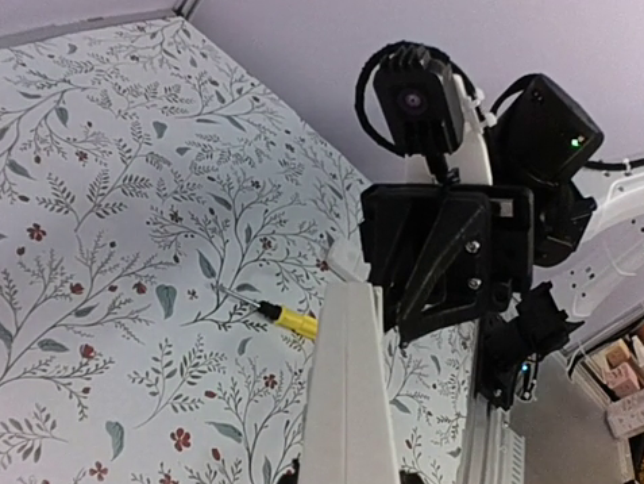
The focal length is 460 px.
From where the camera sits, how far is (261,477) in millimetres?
323

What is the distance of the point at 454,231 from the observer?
0.215 metres

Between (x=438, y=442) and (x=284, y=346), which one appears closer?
(x=284, y=346)

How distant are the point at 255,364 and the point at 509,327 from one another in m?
0.399

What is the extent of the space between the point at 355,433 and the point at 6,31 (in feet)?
1.983

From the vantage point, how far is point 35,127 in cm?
38.6

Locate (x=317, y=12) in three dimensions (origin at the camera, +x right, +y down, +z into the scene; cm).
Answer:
(-1.0, -38.1, 70.4)

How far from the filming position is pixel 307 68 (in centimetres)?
75.4

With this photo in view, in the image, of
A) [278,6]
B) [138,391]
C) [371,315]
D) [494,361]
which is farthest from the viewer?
[278,6]

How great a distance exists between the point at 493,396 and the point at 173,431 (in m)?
0.441

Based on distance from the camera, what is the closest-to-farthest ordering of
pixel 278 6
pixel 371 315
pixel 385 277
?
pixel 371 315 < pixel 385 277 < pixel 278 6

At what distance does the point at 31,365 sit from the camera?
0.266m

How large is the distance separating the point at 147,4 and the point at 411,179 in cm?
64.1

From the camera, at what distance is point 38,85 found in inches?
16.42

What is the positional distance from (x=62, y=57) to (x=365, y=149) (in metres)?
0.504

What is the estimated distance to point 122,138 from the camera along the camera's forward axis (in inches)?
17.90

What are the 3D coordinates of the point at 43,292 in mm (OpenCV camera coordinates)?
(-210, 36, 304)

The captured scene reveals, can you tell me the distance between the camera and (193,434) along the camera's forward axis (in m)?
0.314

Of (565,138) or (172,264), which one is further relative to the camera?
(172,264)

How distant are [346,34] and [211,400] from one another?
1.983 ft

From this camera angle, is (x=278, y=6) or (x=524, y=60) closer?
(x=524, y=60)

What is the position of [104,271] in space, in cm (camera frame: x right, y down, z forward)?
(-18.0, 2.3, 35.2)

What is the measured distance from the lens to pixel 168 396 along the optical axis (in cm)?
32.1
